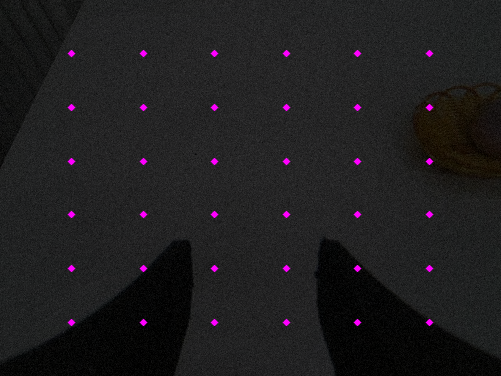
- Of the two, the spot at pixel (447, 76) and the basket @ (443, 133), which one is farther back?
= spot at pixel (447, 76)
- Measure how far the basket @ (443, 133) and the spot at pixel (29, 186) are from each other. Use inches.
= 17.2
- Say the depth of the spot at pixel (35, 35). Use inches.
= 25.3
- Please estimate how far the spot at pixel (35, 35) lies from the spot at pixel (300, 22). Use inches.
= 16.3
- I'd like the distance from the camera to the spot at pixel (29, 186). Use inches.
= 16.4
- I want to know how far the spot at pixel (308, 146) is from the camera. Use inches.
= 17.8
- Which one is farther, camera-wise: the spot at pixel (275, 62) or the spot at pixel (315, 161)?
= spot at pixel (275, 62)
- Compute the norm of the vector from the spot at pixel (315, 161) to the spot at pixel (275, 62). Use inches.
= 6.8
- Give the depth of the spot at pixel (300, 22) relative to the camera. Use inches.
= 23.2
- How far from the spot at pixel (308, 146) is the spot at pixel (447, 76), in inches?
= 8.8
